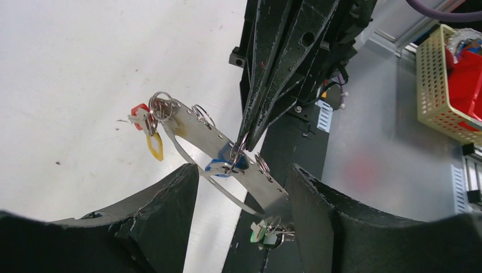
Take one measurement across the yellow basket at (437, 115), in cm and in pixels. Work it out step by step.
Actual size ≈ 28.0 cm
Edge pixels: (425, 39), (454, 138)
Apparent size = √((454 - 425)² + (138 - 39)²) = 103 px
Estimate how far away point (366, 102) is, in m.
0.58
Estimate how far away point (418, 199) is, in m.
0.52
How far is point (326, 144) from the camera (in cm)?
49.7
